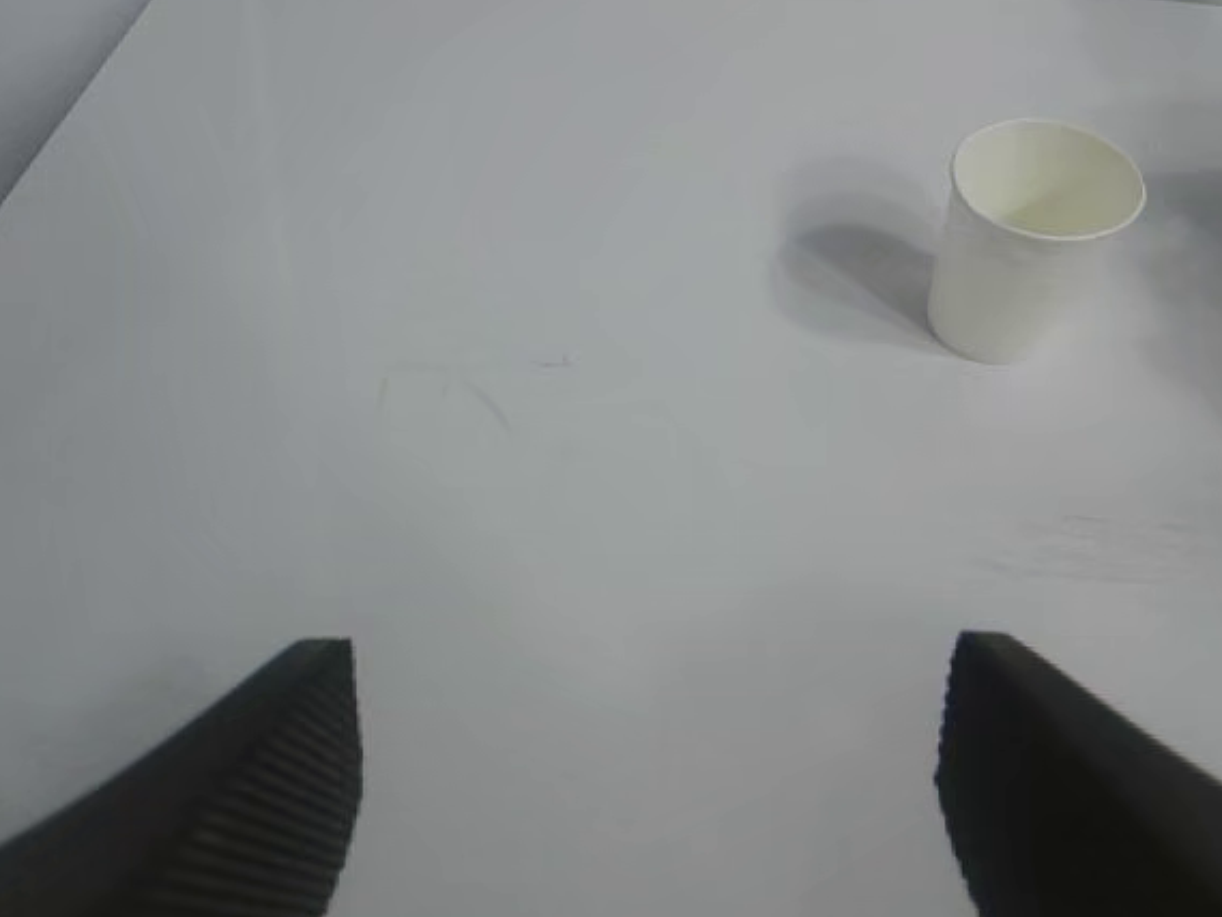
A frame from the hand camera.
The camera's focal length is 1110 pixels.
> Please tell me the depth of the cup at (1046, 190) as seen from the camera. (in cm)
about 46.4 cm
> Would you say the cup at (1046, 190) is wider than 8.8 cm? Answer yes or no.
no
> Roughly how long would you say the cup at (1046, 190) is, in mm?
about 100 mm
